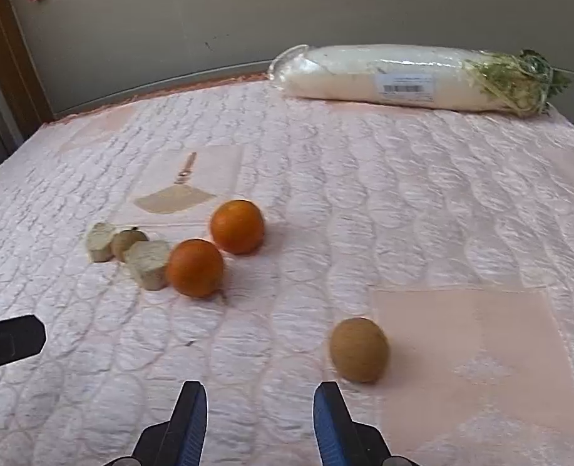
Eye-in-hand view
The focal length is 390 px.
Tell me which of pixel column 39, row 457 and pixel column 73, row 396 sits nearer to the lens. Pixel column 39, row 457.
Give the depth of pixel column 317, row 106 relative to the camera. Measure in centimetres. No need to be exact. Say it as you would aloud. Forty-two centimetres.
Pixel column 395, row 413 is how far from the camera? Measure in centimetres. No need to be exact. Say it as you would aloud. Fourteen centimetres.
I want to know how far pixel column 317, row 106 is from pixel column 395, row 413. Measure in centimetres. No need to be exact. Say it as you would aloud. Thirty-five centimetres.
